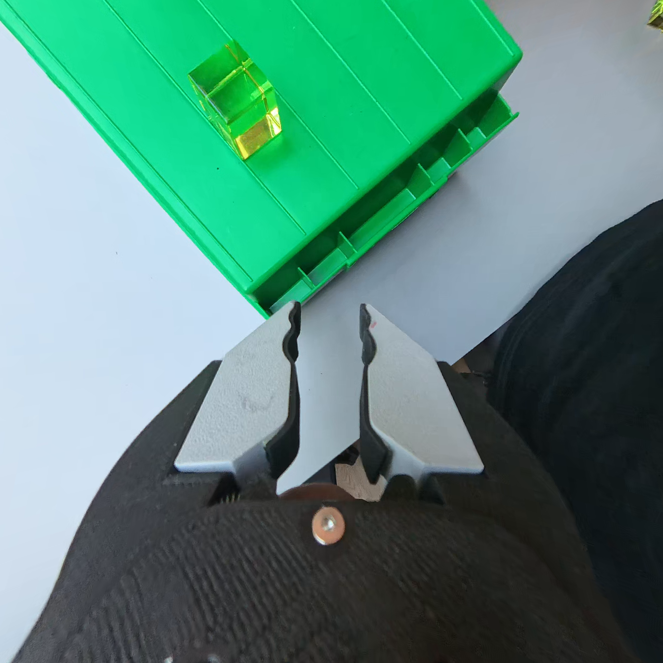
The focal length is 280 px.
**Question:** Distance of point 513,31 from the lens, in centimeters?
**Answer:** About 24.1 centimeters

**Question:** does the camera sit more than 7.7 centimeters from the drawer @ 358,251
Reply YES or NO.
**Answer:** YES

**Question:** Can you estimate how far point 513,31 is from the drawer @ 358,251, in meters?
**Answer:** About 0.268 meters

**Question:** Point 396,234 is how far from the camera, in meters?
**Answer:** About 0.241 meters

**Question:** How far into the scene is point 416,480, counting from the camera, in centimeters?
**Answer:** About 6.4 centimeters

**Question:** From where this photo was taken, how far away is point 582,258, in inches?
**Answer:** About 8.7 inches

